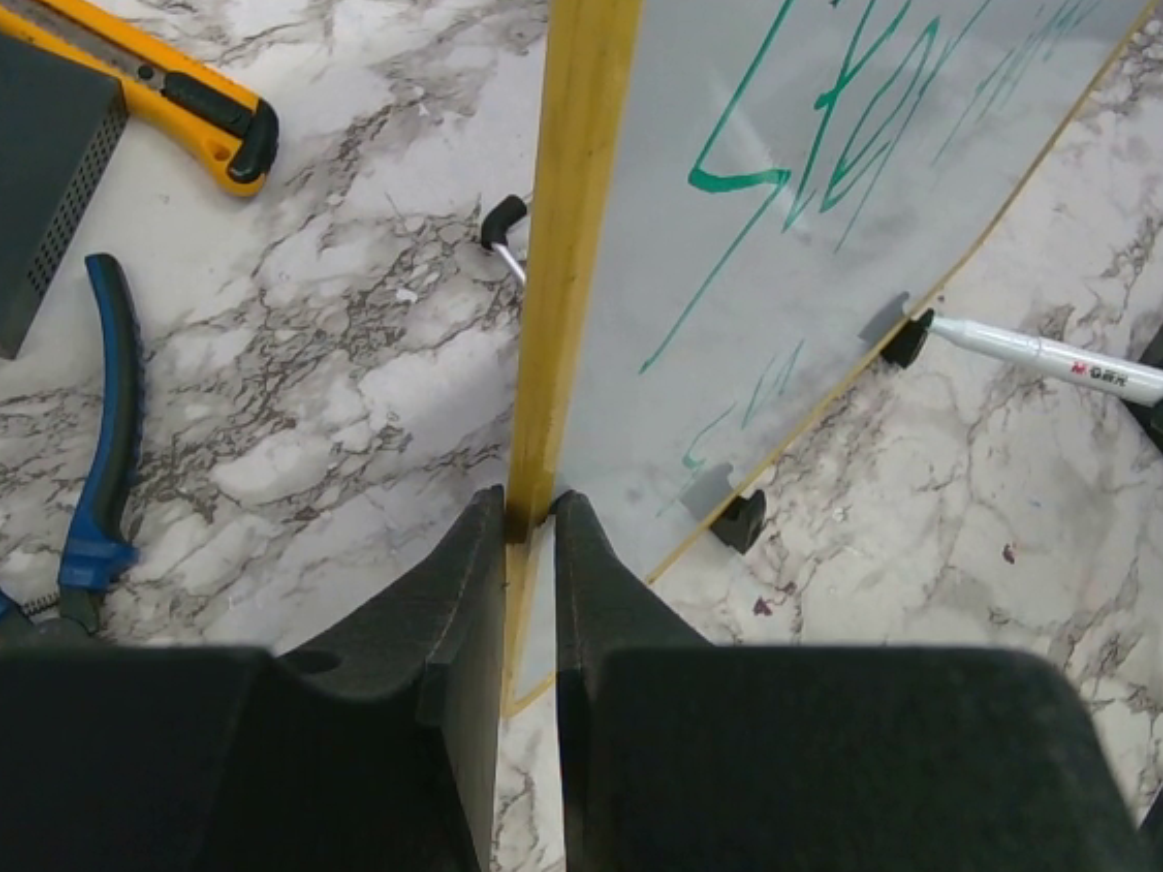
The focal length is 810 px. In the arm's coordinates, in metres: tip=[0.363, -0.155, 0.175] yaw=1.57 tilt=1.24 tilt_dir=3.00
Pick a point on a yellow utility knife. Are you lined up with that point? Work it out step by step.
Yellow utility knife: at (222, 120)
Where the gripper would land if lowered straight down: (534, 511)
Offset right in the picture ≈ -0.076 m
Offset up in the picture ≈ 0.163 m
Picture right, in the arm's axes = (cos(yaw), sin(yaw)) = (cos(1.57), sin(1.57)) = (0.001, 1.000)
Picture up, in the arm's axes = (-sin(yaw), cos(yaw)) = (-1.000, 0.001)
Move = offset right × picture right + offset up × picture up = -0.076 × (0.001, 1.000) + 0.163 × (-1.000, 0.001) = (-0.163, -0.076) m
New position = tip + move = (0.363, -0.155) + (-0.163, -0.076) = (0.200, -0.231) m
Distance to move = √((-0.163)² + (-0.076)²) = 0.180 m
Lined up (within 0.02 m)? 0.180 ≥ 0.02, so no
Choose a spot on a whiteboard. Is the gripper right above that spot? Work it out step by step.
Whiteboard: at (856, 73)
Where the gripper would land if lowered straight down: (534, 511)
Offset right in the picture ≈ 0.024 m
Offset up in the picture ≈ 0.052 m
Picture right, in the arm's axes = (cos(yaw), sin(yaw)) = (cos(1.57), sin(1.57)) = (0.001, 1.000)
Picture up, in the arm's axes = (-sin(yaw), cos(yaw)) = (-1.000, 0.001)
Move = offset right × picture right + offset up × picture up = 0.024 × (0.001, 1.000) + 0.052 × (-1.000, 0.001) = (-0.052, 0.024) m
New position = tip + move = (0.363, -0.155) + (-0.052, 0.024) = (0.311, -0.131) m
Distance to move = √((-0.052)² + 0.024²) = 0.057 m
Lined up (within 0.02 m)? 0.057 ≥ 0.02, so no
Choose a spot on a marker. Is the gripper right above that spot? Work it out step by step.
Marker: at (1139, 383)
Where the gripper would land if lowered straight down: (534, 511)
Offset right in the picture ≈ 0.172 m
Offset up in the picture ≈ 0.047 m
Picture right, in the arm's axes = (cos(yaw), sin(yaw)) = (cos(1.57), sin(1.57)) = (0.001, 1.000)
Picture up, in the arm's axes = (-sin(yaw), cos(yaw)) = (-1.000, 0.001)
Move = offset right × picture right + offset up × picture up = 0.172 × (0.001, 1.000) + 0.047 × (-1.000, 0.001) = (-0.047, 0.172) m
New position = tip + move = (0.363, -0.155) + (-0.047, 0.172) = (0.316, 0.017) m
Distance to move = √((-0.047)² + 0.172²) = 0.178 m
Lined up (within 0.02 m)? 0.178 ≥ 0.02, so no
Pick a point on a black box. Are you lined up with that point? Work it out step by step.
Black box: at (11, 129)
Where the gripper would land if lowered straight down: (534, 511)
Offset right in the picture ≈ -0.137 m
Offset up in the picture ≈ 0.141 m
Picture right, in the arm's axes = (cos(yaw), sin(yaw)) = (cos(1.57), sin(1.57)) = (0.001, 1.000)
Picture up, in the arm's axes = (-sin(yaw), cos(yaw)) = (-1.000, 0.001)
Move = offset right × picture right + offset up × picture up = -0.137 × (0.001, 1.000) + 0.141 × (-1.000, 0.001) = (-0.141, -0.137) m
New position = tip + move = (0.363, -0.155) + (-0.141, -0.137) = (0.222, -0.292) m
Distance to move = √((-0.141)² + (-0.137)²) = 0.197 m
Lined up (within 0.02 m)? 0.197 ≥ 0.02, so no
